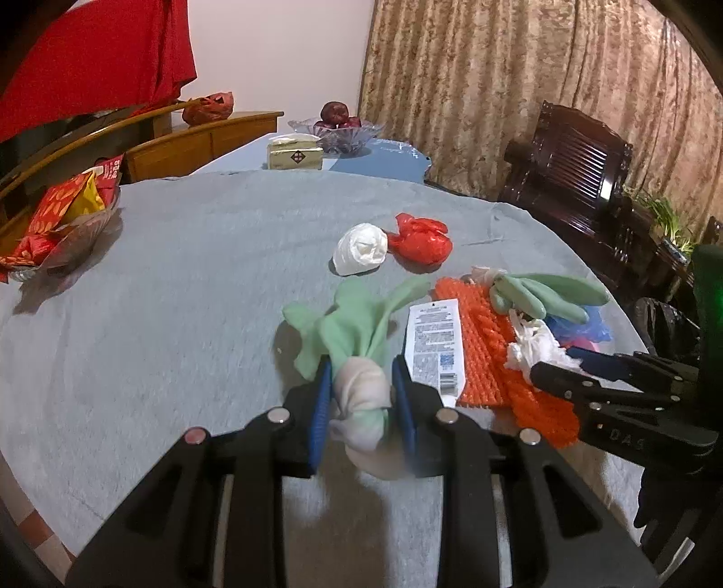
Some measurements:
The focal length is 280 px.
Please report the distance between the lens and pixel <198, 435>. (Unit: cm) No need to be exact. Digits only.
6
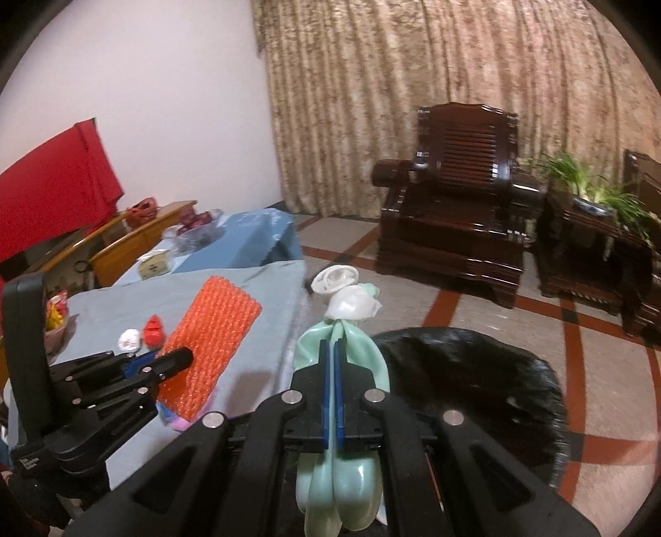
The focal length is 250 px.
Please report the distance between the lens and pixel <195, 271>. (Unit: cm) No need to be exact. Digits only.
67
